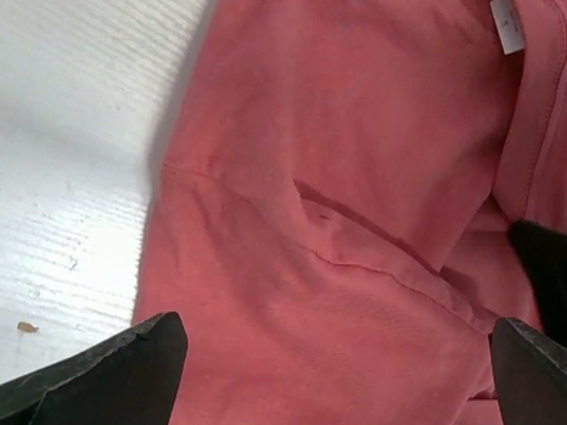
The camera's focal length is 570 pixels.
fingertip-to-salmon t-shirt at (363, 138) lateral offset ... 0.8 cm to the right
tool tip to the salmon t-shirt along axis ... 12.2 cm
